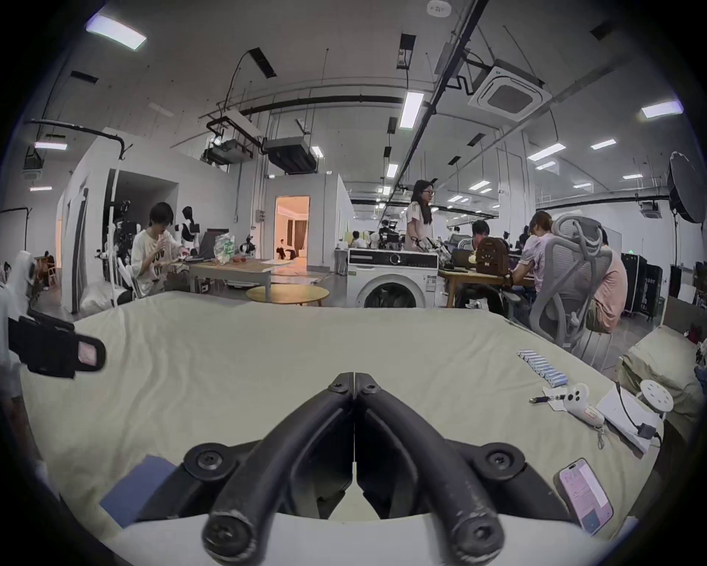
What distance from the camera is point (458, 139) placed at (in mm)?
5577

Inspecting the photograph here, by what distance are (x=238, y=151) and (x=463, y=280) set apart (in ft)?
19.508

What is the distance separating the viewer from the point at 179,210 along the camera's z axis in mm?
3452

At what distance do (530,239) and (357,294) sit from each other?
1.236 meters

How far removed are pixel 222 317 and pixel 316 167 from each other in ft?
21.081

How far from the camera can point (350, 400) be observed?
84 millimetres

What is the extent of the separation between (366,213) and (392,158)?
7.499 ft

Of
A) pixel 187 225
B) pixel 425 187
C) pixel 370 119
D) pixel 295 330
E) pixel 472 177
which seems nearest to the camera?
pixel 295 330

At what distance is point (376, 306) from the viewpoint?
138.7 centimetres

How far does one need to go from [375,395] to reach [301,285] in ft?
7.122

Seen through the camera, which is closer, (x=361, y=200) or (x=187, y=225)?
(x=187, y=225)

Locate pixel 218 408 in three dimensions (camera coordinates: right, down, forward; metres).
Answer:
(-0.248, 0.231, 0.288)

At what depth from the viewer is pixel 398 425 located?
0.064 m

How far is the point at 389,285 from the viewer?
52.89 inches

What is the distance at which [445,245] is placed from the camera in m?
1.543

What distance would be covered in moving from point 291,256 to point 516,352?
20.169 ft

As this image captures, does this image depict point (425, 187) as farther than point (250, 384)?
Yes

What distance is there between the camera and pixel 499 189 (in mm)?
5158

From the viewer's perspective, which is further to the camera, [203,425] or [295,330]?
[295,330]

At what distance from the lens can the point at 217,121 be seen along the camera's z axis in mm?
3006

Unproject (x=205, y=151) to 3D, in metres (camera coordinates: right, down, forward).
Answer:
(-3.965, -3.527, 3.953)

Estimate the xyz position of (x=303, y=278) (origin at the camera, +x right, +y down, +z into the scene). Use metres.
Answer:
(-1.220, -0.120, 5.063)

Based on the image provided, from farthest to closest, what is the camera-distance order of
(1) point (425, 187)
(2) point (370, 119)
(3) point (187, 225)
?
(2) point (370, 119) → (3) point (187, 225) → (1) point (425, 187)
